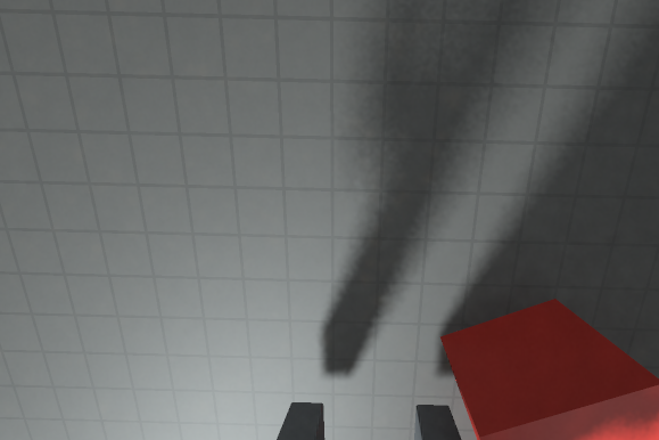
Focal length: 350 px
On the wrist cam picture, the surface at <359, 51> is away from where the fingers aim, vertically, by 92 millimetres up.
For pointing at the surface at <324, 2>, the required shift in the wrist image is up.
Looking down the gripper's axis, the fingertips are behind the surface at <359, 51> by 11 millimetres.
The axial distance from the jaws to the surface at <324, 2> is 11 millimetres.
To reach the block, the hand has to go right.
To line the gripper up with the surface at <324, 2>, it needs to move 10 millimetres to the left.
